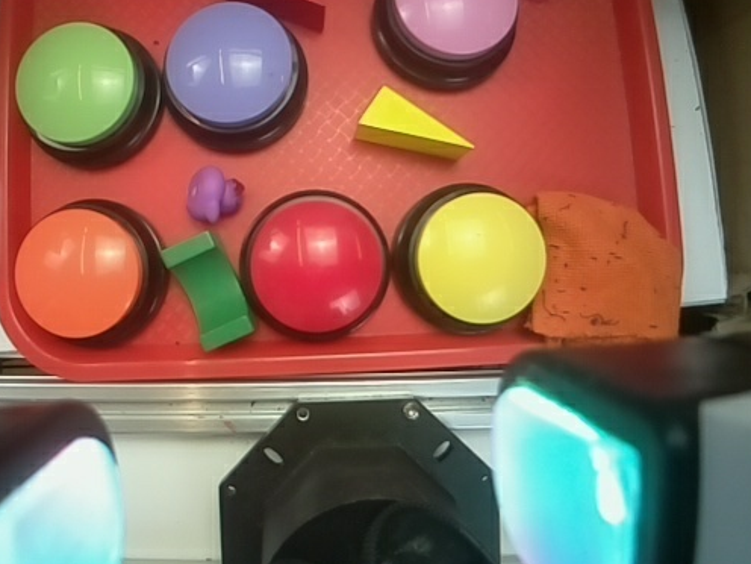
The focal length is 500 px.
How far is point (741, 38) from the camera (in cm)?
27.6
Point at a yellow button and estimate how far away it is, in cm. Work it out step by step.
Position in the image: (479, 252)
Endpoints: (480, 193), (480, 323)
Size in the image = 323 - 193 = 130 px
Physical size ≈ 6.9 cm
Distance from the camera = focal length × physical size / size in the image = 500 × 6.9 / 130 = 26.5 cm
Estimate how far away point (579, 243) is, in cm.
27.2
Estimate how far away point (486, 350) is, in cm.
27.9
